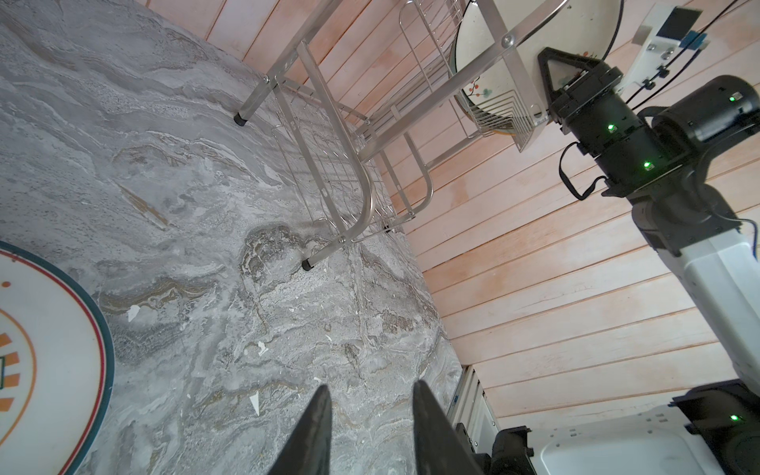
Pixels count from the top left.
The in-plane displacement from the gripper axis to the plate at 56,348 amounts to 20 cm left and 5 cm down.
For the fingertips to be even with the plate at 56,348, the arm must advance 7 cm.
